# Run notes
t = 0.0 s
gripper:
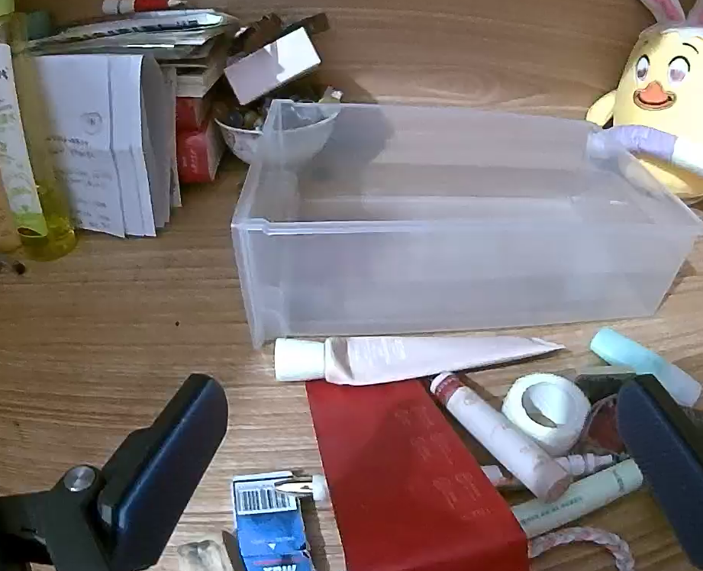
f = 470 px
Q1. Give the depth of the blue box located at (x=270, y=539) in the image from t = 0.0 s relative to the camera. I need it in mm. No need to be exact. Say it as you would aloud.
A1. One hundred sixty-four millimetres

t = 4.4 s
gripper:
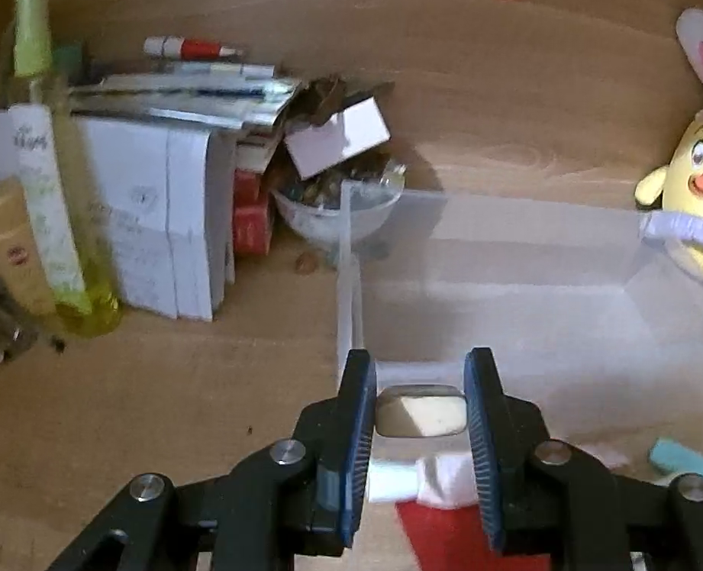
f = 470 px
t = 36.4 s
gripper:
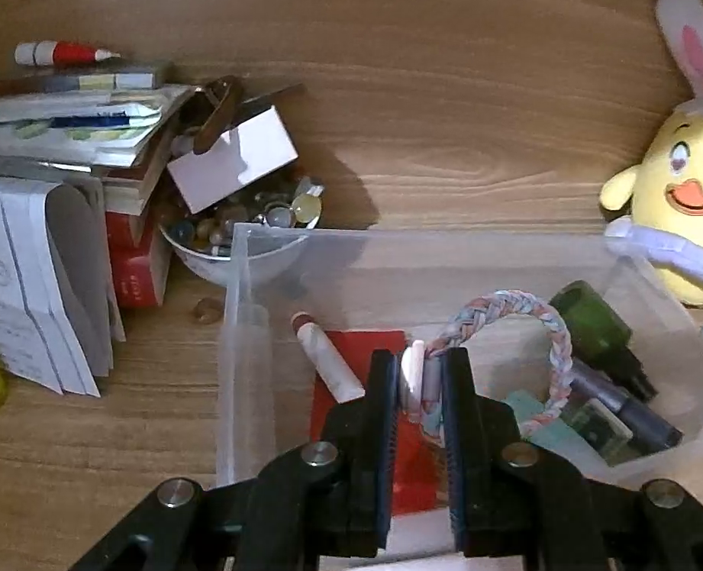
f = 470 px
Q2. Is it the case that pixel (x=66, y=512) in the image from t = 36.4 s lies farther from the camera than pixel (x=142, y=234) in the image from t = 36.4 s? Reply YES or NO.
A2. NO

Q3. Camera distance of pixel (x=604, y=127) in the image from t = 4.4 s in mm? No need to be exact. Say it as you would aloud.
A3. Four hundred seven millimetres

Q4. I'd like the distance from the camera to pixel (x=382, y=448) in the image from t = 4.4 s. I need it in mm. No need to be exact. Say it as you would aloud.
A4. Two hundred forty-three millimetres

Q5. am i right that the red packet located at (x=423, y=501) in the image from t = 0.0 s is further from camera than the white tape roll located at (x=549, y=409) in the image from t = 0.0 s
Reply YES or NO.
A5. NO

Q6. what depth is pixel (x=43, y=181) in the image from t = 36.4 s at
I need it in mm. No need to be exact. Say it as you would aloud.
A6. One hundred sixty-nine millimetres

